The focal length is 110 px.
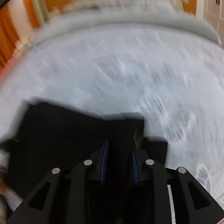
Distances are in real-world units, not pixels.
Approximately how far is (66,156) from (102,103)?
0.119 metres

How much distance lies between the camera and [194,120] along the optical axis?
0.157 meters

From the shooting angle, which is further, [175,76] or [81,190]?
[175,76]

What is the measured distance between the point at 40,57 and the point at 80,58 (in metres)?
0.377

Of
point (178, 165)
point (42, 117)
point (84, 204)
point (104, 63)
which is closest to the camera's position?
point (84, 204)

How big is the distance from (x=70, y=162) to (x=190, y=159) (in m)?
0.194

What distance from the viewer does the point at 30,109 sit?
225 millimetres

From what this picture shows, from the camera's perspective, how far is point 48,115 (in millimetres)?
203

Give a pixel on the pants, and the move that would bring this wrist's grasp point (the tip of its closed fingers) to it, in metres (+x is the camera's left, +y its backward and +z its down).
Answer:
(58,129), offset (0.111, -0.055, -0.010)

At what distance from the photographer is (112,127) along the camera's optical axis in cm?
16.3

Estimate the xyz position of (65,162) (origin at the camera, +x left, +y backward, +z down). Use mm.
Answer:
(78, -150, 81)

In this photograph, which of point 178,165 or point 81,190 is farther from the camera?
point 178,165

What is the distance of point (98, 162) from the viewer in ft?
0.266

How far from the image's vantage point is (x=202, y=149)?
0.418 ft

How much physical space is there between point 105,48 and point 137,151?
358mm

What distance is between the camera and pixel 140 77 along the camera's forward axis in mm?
230

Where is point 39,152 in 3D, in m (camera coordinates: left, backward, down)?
(0.146, -0.167, 0.078)

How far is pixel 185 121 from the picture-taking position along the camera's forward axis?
160 mm
